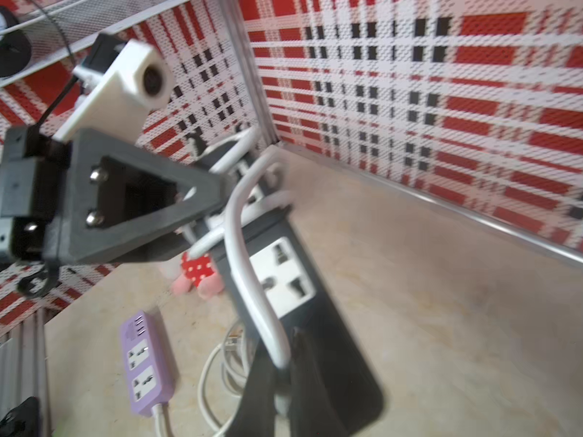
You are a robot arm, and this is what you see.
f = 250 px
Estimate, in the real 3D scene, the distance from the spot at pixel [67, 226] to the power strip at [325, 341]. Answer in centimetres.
13.9 cm

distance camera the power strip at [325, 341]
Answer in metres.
0.127 m

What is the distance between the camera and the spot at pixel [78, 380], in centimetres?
42.8 cm

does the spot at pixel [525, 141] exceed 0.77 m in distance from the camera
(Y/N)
N

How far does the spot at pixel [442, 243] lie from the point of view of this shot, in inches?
17.3 in

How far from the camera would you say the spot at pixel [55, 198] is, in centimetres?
11.9 cm

